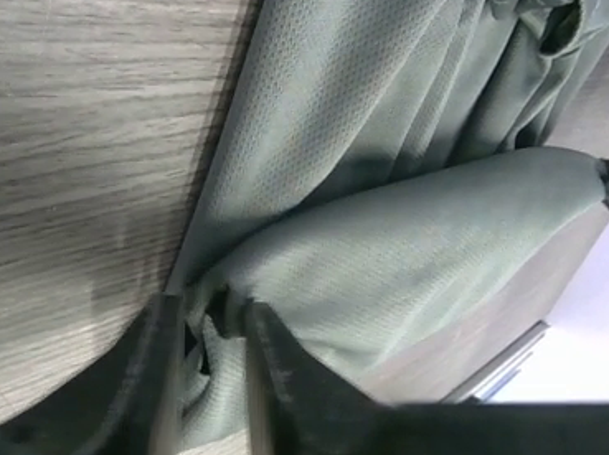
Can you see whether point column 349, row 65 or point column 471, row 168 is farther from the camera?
Point column 471, row 168
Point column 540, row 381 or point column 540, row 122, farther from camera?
Point column 540, row 381
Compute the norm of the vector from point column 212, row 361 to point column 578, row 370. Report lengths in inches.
Roughly 30.6 in
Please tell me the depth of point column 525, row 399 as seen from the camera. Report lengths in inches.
Roughly 35.3 in
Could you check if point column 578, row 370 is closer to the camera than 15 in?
Nope
